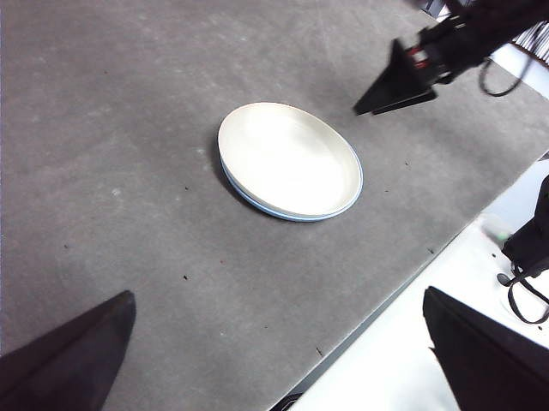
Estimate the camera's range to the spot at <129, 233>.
0.426 meters
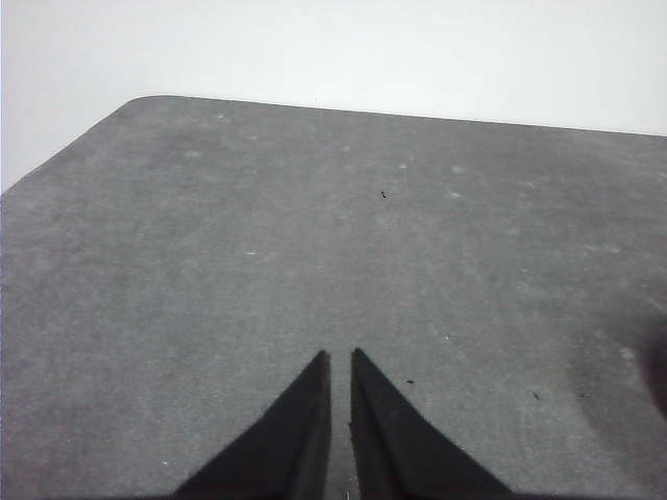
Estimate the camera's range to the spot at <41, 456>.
0.218 meters
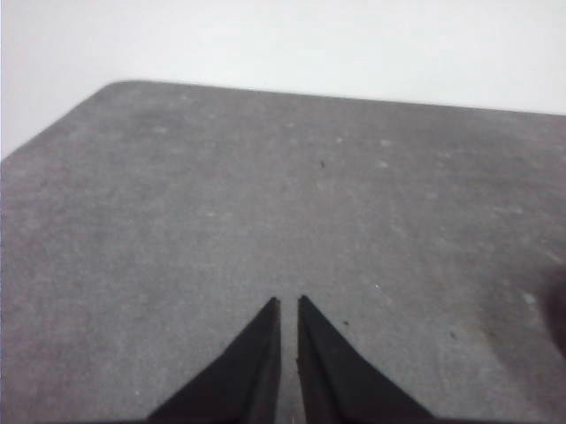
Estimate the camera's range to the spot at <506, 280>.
0.328 meters
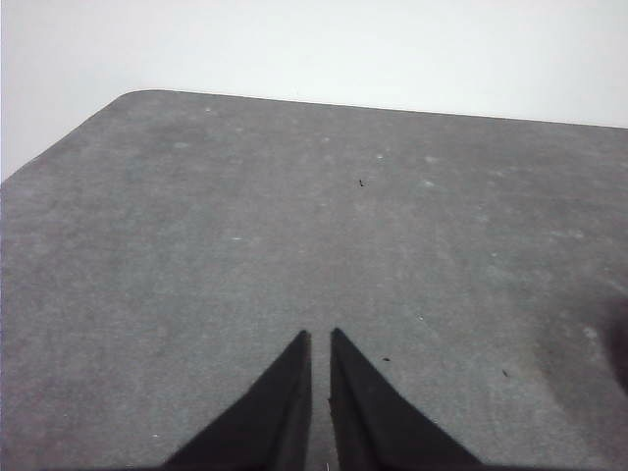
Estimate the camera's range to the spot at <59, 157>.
0.474 meters
